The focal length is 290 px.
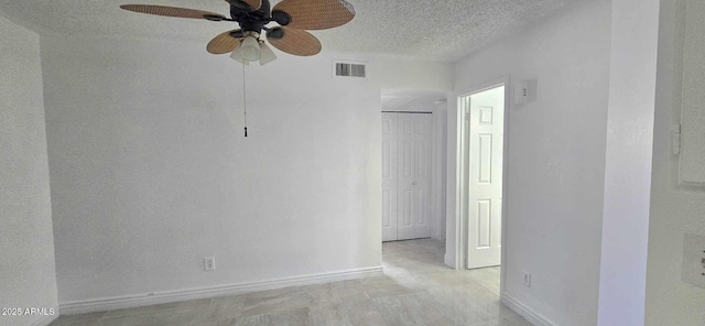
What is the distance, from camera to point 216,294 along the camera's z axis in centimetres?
273

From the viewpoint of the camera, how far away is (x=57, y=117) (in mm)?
2383

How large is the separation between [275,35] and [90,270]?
2580 millimetres

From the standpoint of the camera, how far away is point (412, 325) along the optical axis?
7.51 feet

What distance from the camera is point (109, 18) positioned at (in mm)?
2088

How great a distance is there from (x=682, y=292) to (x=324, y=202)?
2.52 m

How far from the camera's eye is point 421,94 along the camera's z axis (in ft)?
11.3

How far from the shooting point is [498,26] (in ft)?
7.48

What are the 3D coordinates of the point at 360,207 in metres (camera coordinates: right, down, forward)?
(0.09, 0.47, 3.10)

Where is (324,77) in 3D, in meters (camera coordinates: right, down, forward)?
(-0.28, -0.84, 2.90)

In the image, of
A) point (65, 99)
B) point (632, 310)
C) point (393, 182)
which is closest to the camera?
point (632, 310)

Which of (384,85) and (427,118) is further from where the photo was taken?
(427,118)

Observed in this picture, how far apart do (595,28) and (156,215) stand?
3546 millimetres

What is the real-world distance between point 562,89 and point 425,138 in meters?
2.45

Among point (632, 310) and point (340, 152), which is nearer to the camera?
point (632, 310)

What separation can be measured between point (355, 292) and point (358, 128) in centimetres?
161

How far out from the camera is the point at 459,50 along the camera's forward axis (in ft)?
9.30

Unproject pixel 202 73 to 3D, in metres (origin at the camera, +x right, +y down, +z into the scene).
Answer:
(-1.34, -0.80, 2.62)

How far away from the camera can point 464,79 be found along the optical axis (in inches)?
122

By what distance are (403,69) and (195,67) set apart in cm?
202

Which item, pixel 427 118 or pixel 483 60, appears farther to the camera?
pixel 427 118

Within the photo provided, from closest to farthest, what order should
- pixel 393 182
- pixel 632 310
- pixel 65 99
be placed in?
pixel 632 310, pixel 65 99, pixel 393 182

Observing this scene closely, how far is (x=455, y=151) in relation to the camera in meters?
3.26
